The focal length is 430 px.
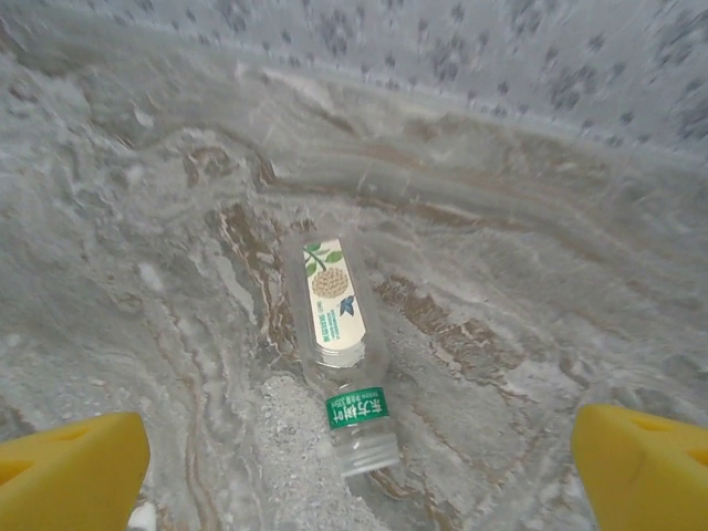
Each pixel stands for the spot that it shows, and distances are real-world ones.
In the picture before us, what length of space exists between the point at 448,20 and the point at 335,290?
0.267m

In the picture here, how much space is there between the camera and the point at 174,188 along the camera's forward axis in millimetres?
396

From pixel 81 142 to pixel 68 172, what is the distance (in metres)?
0.036

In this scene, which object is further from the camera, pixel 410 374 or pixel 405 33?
pixel 405 33

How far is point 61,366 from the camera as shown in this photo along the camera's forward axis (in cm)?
33.0

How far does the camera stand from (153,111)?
0.436 metres

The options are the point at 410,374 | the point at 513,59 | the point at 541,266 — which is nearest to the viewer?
the point at 410,374

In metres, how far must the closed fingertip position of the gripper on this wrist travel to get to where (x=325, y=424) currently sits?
0.230

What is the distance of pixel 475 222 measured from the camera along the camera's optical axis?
0.374 m

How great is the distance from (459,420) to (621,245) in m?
0.205

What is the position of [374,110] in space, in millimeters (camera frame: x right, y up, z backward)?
(19, 155, -430)

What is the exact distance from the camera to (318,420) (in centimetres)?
30.9

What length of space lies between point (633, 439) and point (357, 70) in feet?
1.489

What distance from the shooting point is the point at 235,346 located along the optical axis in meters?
0.333

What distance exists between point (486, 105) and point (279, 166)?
0.707 ft

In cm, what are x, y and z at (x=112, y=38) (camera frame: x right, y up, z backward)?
(-27.5, 25.8, -48.4)

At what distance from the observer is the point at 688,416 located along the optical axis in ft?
0.999

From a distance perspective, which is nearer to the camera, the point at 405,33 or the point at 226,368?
the point at 226,368

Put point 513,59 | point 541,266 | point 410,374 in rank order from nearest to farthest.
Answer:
point 410,374, point 541,266, point 513,59

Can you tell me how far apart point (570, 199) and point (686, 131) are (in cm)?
12.9

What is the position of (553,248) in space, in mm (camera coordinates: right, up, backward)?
(167, 15, -362)

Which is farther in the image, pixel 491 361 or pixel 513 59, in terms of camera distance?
pixel 513 59

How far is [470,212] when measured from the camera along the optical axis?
1.240 feet

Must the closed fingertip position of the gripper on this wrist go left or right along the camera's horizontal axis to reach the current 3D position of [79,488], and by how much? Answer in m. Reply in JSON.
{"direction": "left", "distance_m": 0.048}

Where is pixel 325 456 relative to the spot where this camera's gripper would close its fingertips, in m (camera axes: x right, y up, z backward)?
(-0.022, -0.097, -0.206)

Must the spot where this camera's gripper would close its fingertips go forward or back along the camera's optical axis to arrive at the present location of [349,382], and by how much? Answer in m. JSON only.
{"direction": "forward", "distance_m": 0.179}

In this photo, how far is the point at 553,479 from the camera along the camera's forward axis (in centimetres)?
29.0
